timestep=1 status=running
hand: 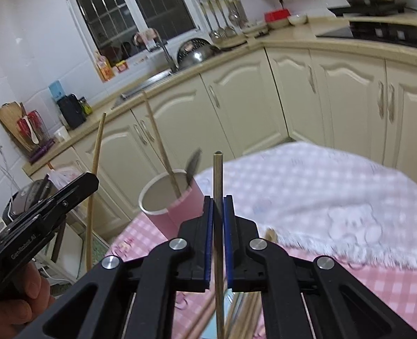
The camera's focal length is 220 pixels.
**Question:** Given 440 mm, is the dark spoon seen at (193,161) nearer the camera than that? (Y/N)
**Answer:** Y

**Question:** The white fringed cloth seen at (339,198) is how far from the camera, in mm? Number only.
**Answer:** 272

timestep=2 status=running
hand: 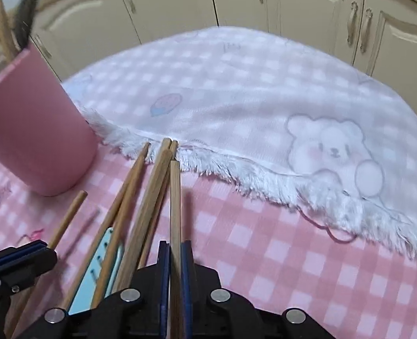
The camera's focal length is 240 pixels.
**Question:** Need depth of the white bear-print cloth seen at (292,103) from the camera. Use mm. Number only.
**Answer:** 190

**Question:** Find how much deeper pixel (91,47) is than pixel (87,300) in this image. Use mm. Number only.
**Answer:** 795

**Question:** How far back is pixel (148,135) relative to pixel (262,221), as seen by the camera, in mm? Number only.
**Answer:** 47

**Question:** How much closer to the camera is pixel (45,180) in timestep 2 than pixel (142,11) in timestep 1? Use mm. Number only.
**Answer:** 1187

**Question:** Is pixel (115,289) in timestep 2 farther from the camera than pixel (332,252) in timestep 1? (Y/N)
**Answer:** N

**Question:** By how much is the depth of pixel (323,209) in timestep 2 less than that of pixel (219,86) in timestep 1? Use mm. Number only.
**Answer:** 1042

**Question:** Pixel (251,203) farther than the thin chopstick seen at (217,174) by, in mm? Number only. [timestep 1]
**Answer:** 217

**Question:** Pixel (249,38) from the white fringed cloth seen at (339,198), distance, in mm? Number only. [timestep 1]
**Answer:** 1584

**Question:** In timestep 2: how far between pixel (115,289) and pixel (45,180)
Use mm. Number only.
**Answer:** 103

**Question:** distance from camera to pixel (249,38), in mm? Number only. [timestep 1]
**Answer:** 1443

